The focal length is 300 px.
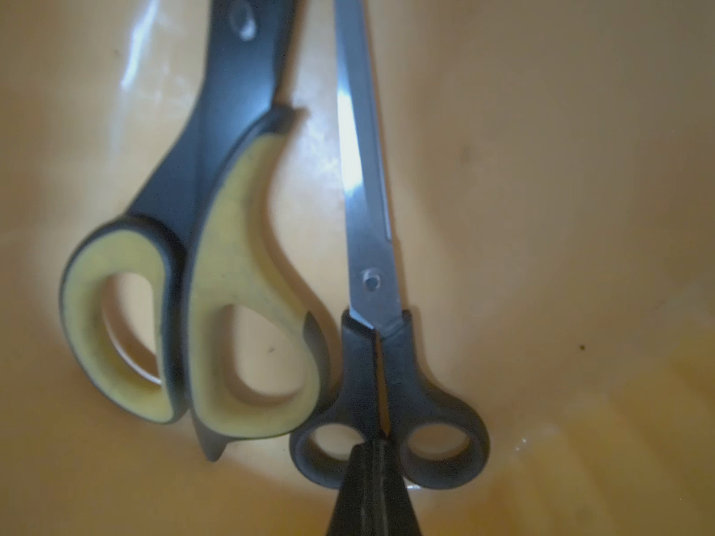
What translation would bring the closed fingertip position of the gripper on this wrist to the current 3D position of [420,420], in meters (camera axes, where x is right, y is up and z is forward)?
(0.016, 0.004, 0.007)

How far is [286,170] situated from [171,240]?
0.04 metres

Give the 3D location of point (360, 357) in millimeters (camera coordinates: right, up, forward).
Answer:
(1, -27, 96)

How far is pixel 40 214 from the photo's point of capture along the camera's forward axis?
86 millimetres

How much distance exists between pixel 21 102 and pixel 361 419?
0.387ft

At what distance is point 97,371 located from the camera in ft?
0.31

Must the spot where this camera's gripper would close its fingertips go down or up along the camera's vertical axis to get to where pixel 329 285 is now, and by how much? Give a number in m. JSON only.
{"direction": "up", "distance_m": 0.048}

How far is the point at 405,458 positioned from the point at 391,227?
7.6 centimetres

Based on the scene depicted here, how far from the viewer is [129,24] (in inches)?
2.93

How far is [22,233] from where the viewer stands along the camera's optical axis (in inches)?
3.36

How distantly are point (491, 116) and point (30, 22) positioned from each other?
0.11m

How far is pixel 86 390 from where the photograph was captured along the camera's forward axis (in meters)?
0.10

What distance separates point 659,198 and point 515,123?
0.04 metres

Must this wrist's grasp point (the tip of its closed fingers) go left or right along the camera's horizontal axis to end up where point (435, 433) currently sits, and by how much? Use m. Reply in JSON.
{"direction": "right", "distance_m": 0.022}

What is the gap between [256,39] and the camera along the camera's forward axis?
0.07 meters

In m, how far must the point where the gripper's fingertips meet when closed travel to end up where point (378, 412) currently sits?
0.01

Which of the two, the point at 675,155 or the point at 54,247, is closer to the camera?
the point at 675,155

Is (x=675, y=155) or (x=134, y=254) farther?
(x=134, y=254)

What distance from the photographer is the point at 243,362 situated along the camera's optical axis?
0.10 metres

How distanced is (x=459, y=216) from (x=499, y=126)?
2.1cm

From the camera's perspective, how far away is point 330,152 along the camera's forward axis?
80 mm

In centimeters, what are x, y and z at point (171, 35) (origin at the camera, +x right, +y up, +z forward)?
(-4.4, 5.1, 7.5)

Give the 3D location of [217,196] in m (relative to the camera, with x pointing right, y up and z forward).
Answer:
(-0.036, 0.017, 0.082)

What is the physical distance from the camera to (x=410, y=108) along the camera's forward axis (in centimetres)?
7.6
